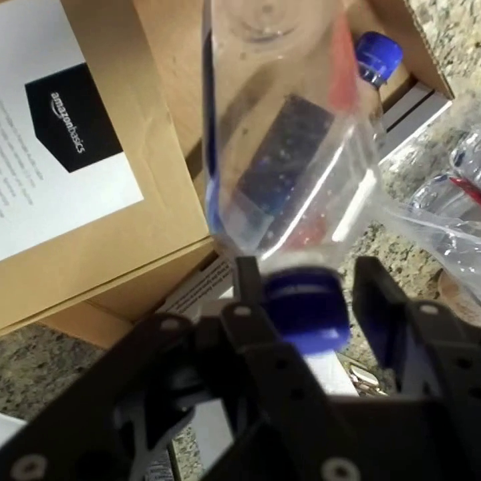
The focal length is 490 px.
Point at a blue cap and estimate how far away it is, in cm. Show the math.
Location: (306, 312)
Endpoints: (300, 267), (312, 354)
Span in the image = √((312 − 300)² + (354 − 267)²) = 88 px
Real span ≈ 2.8 cm
Distance from the camera = focal length × real span / span in the image = 490 × 2.8 / 88 = 15.6 cm
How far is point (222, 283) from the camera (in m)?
0.394
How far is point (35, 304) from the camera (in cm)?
31.8
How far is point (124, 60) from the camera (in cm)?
26.3
